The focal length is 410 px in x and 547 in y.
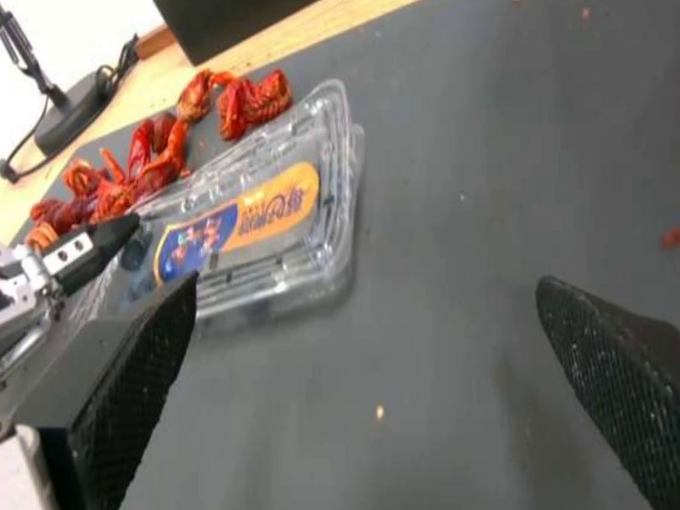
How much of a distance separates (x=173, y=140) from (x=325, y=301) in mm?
235

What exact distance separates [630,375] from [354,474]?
4.57 inches

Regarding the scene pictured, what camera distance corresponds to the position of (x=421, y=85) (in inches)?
11.84

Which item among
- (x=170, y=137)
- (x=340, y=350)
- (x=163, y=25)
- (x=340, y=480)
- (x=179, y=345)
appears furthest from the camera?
(x=163, y=25)

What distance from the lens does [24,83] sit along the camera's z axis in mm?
862

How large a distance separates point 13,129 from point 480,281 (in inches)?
46.15

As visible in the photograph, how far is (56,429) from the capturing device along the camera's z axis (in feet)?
0.215

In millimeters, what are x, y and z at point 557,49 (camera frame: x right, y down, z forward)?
(136, -96, 258)

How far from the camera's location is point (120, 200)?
38.6 cm

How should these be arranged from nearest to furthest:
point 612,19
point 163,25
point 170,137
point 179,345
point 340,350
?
point 179,345
point 340,350
point 612,19
point 170,137
point 163,25

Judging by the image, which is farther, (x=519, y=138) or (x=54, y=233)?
(x=54, y=233)

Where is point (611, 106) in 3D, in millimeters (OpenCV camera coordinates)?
(145, -59, 219)

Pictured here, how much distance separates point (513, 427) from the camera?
157 millimetres

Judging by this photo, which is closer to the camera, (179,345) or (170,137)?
(179,345)

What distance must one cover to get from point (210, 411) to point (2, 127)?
1.095 m

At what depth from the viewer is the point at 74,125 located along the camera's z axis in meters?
0.633

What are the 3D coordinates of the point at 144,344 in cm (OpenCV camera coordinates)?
(-4.4, 1.5, 8.9)

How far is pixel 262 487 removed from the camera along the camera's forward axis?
0.189 metres

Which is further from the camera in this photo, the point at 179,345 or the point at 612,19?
the point at 612,19

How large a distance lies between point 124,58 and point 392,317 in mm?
669

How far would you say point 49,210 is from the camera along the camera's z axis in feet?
1.420

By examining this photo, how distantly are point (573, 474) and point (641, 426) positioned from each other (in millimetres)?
70

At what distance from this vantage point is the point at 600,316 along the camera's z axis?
9.6cm
